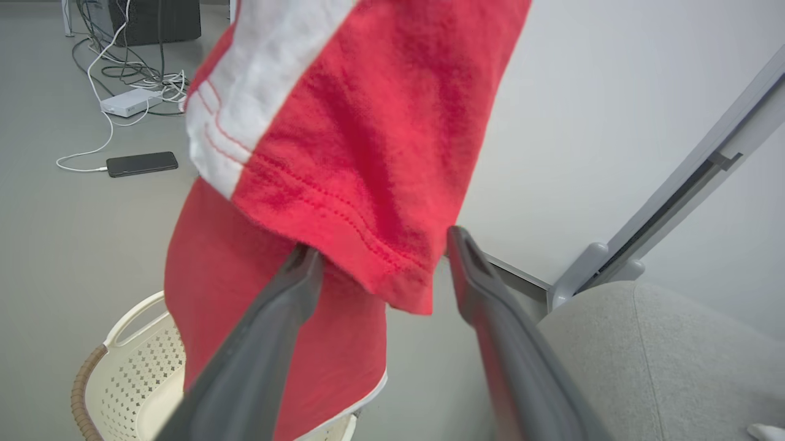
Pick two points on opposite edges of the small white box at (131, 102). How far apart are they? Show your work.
Real size ≈ 19.3 cm
Endpoints: (106, 112), (160, 92)
Size in the image = √((160 − 106)² + (112 − 92)²) = 58 px
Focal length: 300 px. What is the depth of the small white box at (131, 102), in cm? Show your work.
Distance = focal length × real size ÷ size in the image = 300 × 19.3 ÷ 58 = 99.8 cm
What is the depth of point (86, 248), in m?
0.573
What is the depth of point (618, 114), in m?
0.508
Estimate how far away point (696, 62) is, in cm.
43.1
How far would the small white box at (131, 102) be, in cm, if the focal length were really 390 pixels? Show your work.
Distance = focal length × real size ÷ size in the image = 390 × 19.3 ÷ 58 = 129.8 cm
